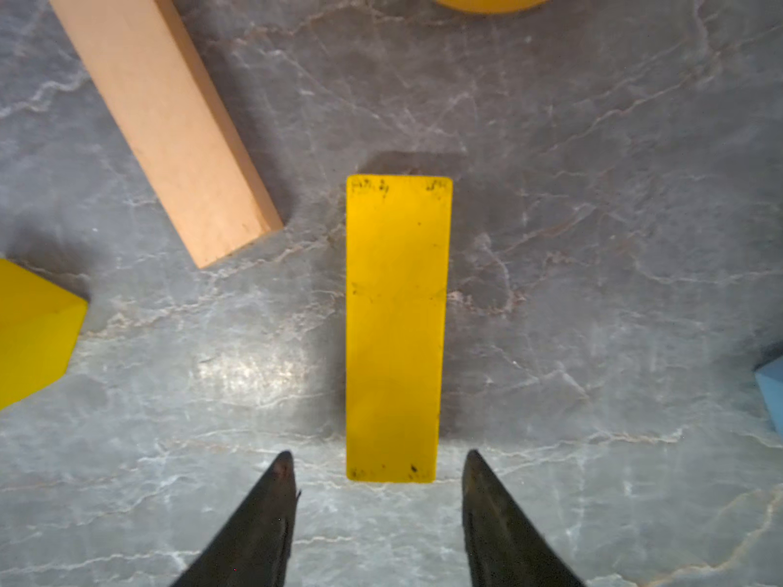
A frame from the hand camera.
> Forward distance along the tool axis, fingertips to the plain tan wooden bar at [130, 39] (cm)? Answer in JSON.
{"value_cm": 3.9}
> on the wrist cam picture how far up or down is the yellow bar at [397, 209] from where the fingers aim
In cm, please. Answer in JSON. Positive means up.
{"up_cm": 6.5}
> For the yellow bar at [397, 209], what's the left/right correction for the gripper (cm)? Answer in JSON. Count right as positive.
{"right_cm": 0.5}
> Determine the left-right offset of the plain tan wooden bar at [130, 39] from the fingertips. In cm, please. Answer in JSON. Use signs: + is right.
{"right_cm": -6.5}
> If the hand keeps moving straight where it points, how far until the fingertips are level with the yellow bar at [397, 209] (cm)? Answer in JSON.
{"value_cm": 2.6}
